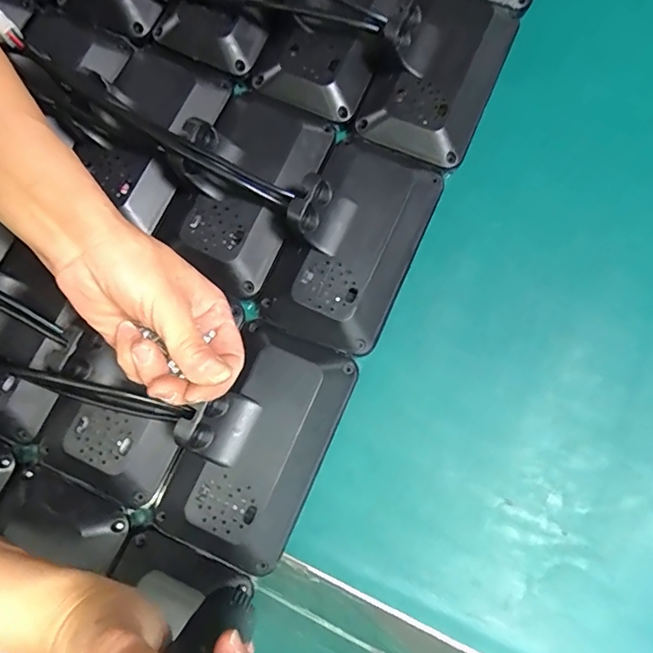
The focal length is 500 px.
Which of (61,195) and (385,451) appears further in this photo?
(385,451)

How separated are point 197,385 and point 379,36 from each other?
11.89 inches

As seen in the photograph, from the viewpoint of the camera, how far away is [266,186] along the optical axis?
35.3 centimetres

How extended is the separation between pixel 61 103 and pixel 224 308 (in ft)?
0.690

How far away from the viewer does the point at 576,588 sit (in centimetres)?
34.2

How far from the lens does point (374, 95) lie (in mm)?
412

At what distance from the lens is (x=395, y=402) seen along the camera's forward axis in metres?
0.374

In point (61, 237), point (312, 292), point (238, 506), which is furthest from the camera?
point (312, 292)

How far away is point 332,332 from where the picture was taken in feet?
1.189

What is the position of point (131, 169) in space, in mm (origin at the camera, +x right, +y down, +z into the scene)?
(-148, -119, 380)

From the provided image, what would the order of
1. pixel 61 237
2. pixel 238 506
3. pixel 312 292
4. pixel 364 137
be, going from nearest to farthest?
pixel 61 237, pixel 238 506, pixel 312 292, pixel 364 137

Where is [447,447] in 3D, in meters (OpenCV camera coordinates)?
(0.088, 0.089, 0.365)

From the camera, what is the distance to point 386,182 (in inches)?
15.21

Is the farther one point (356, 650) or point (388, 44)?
point (388, 44)

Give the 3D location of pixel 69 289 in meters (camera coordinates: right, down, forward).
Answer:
(-0.142, -0.020, 0.276)

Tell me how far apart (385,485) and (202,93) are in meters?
0.345

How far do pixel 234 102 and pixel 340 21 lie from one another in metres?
0.105

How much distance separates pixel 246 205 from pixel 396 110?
0.468 feet

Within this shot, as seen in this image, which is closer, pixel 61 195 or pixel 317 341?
pixel 61 195

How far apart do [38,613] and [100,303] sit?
0.151 metres

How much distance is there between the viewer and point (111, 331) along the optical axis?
0.944ft

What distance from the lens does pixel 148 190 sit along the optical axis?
15.24 inches

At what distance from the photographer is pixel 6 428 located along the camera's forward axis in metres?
0.348
